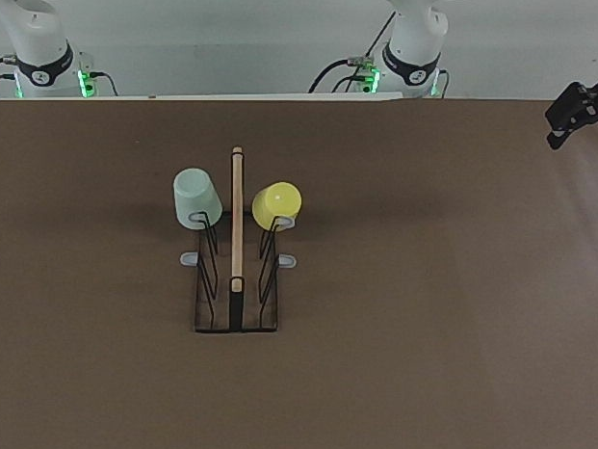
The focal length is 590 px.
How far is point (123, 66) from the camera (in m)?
1.948
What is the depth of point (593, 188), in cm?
113.5
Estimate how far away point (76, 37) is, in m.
1.843
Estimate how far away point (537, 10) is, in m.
1.841
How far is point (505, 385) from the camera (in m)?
0.896
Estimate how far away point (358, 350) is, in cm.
93.0
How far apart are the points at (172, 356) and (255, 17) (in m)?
1.244
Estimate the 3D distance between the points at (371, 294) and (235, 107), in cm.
49.3
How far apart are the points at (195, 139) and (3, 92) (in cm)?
55.7
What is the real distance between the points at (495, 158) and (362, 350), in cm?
50.9
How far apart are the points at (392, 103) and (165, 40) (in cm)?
88.7
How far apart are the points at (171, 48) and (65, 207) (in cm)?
98.2
